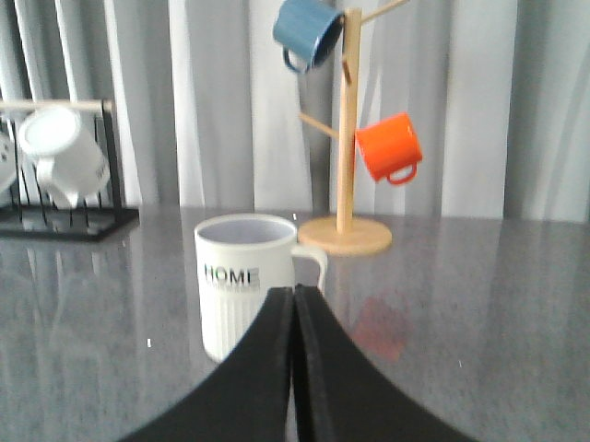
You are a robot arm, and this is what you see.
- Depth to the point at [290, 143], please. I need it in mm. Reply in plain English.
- The depth of the point at [290, 143] is 755 millimeters.
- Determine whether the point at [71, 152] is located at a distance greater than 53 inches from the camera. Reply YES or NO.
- NO
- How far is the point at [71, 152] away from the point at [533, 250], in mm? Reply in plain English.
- Measured point to point, the point at [71, 152] and the point at [533, 250] are 609 millimeters apart.
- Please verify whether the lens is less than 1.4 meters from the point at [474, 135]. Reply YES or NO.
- YES
